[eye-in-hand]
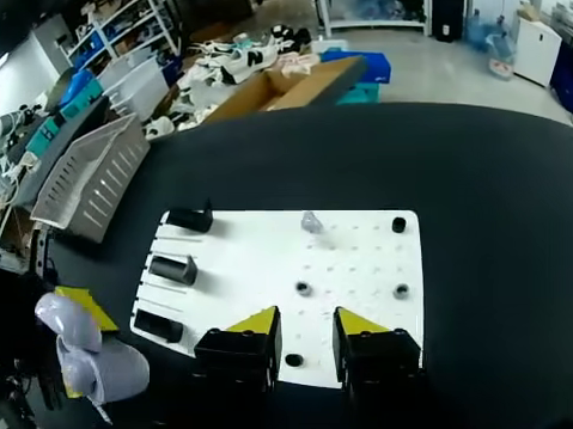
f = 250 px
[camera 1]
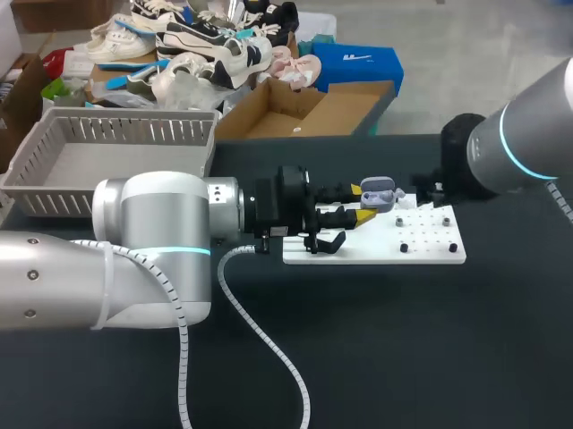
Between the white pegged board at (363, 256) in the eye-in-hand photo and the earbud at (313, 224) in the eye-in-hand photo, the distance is 53 mm.
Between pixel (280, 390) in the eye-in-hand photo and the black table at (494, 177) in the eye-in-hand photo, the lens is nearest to pixel (280, 390) in the eye-in-hand photo.
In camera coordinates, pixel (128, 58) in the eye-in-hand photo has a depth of 2384 mm.
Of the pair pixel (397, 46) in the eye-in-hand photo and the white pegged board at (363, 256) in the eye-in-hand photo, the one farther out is pixel (397, 46) in the eye-in-hand photo.
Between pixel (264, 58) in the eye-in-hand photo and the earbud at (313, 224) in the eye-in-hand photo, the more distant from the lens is pixel (264, 58) in the eye-in-hand photo.
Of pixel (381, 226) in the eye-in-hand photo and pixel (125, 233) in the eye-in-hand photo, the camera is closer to pixel (381, 226) in the eye-in-hand photo.
